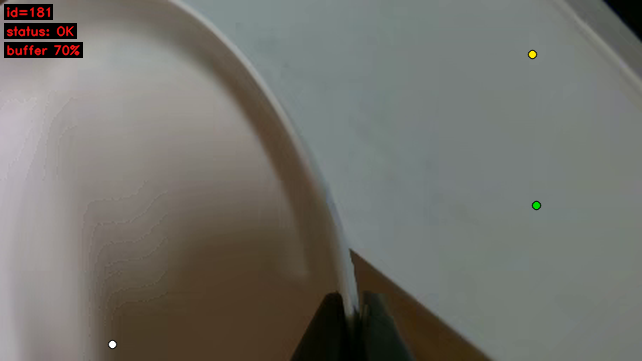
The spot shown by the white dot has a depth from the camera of 15 centimetres.
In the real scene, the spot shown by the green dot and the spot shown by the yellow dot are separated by 16 centimetres, point to point.
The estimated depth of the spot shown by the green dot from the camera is 46 centimetres.
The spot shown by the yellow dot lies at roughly 39 centimetres from the camera.
